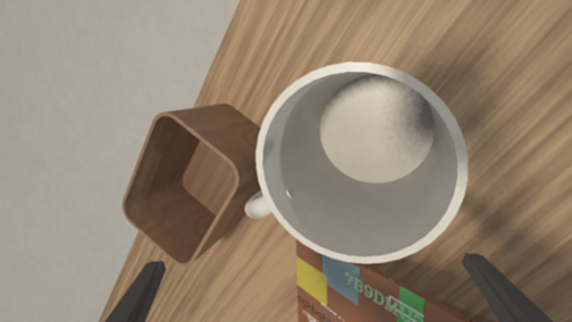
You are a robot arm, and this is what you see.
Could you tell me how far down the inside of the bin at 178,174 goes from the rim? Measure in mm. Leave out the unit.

63

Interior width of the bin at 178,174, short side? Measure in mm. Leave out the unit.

65

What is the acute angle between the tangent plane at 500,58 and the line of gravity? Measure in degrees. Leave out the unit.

90

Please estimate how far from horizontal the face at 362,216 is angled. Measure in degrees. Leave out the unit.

90

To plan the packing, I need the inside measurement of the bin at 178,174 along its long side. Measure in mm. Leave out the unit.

93

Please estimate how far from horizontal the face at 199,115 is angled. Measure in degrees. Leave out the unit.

90

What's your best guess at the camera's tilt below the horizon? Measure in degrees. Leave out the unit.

63

